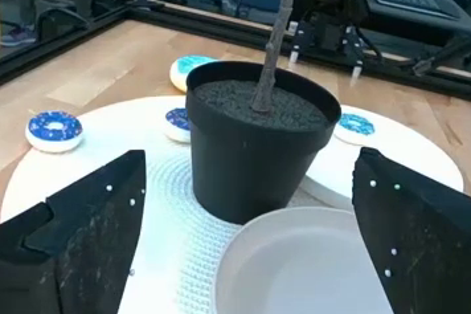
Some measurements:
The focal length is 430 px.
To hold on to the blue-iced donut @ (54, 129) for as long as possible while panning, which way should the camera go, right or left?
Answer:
left
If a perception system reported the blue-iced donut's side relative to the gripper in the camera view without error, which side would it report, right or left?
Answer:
left
